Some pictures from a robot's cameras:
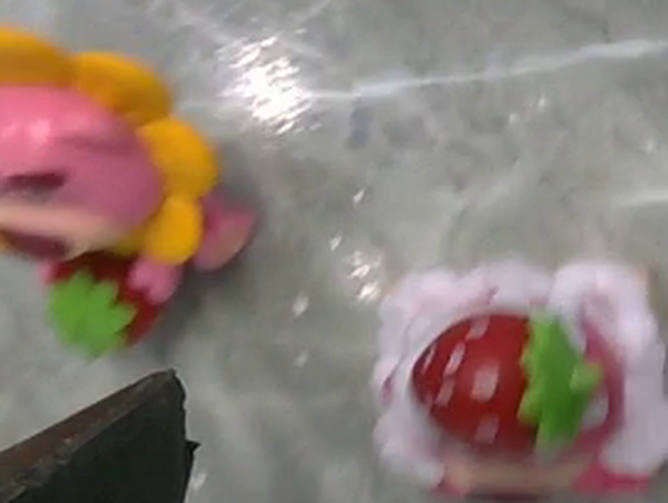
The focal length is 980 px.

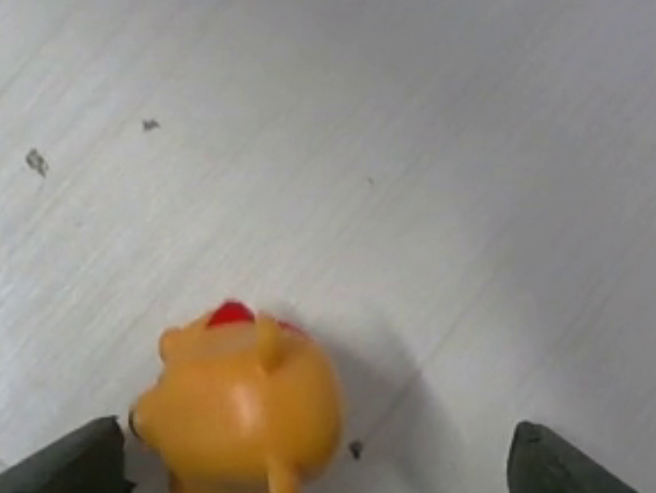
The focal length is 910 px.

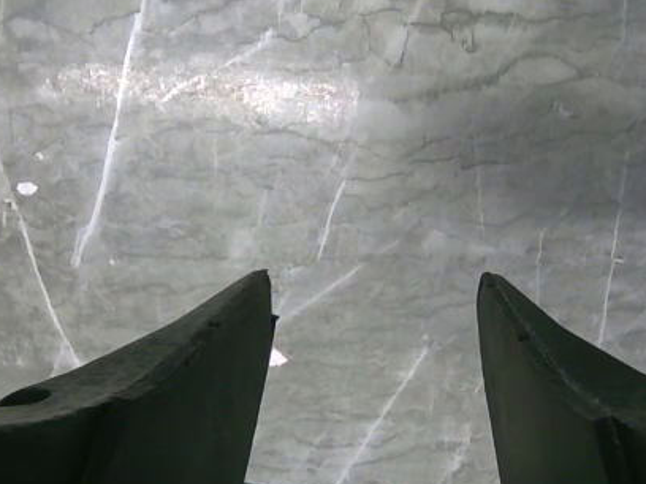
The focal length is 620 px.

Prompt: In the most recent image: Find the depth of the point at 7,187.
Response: 23.1 centimeters

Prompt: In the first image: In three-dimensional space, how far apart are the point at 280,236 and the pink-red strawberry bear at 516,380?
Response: 9.4 centimeters

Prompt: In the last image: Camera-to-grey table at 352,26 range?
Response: 17.4 centimeters

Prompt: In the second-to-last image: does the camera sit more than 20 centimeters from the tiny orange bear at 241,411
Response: No

